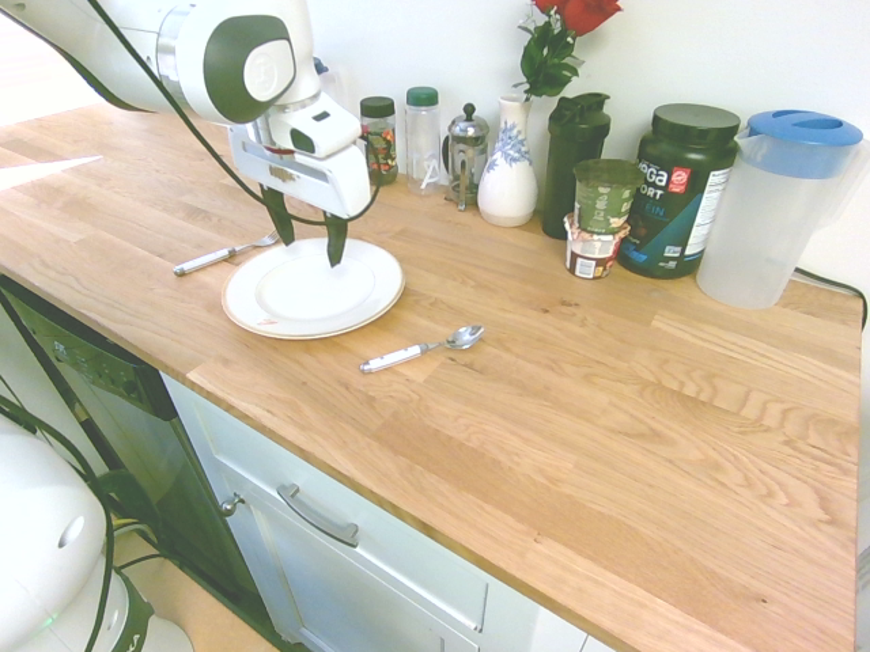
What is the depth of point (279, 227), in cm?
72.3
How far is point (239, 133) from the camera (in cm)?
63.8
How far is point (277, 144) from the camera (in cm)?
57.3
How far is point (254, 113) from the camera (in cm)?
47.7
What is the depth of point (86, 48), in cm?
44.4
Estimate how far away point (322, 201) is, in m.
0.620
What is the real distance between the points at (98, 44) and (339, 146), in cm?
21.9
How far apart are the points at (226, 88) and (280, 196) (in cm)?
25.4
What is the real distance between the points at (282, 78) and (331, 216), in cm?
18.0
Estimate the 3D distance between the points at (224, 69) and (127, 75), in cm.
9.6
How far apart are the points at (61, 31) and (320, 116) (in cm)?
22.6
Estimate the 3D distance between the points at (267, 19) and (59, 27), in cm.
15.7
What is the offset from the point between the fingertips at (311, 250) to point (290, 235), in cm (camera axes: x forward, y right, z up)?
1.0, -3.2, 2.2
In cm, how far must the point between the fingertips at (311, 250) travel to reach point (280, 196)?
8.1
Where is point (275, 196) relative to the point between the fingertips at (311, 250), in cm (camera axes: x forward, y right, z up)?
-4.1, -3.8, 6.4
